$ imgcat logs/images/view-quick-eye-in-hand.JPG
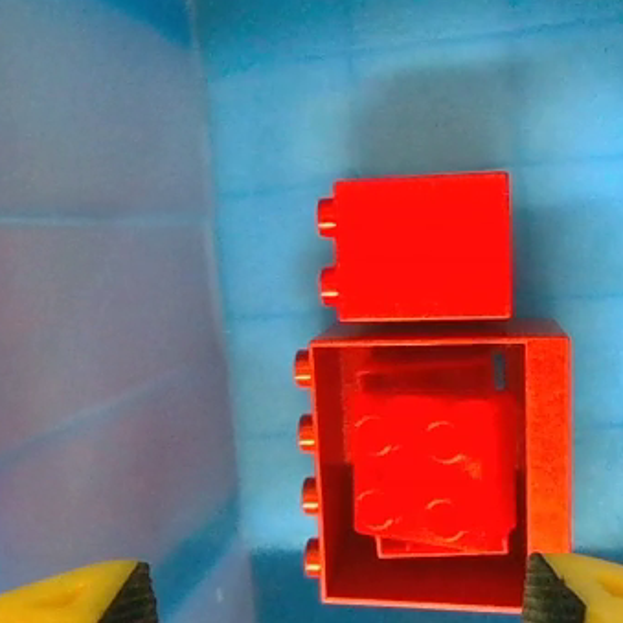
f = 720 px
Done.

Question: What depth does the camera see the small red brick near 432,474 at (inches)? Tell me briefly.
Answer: Close to 6.2 in.

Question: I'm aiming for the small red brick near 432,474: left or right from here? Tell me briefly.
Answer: Confirmed: right.

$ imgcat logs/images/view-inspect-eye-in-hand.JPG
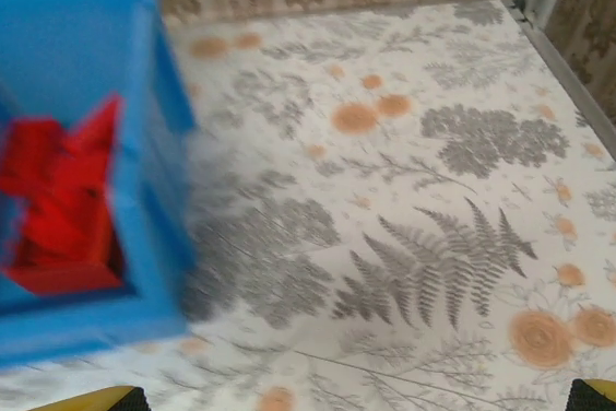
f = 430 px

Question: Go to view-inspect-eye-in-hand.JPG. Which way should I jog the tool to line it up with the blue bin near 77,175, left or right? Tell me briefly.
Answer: Going by the photo, left.

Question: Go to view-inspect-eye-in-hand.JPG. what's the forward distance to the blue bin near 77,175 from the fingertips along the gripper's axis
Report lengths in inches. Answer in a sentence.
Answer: It's 8.7 in.

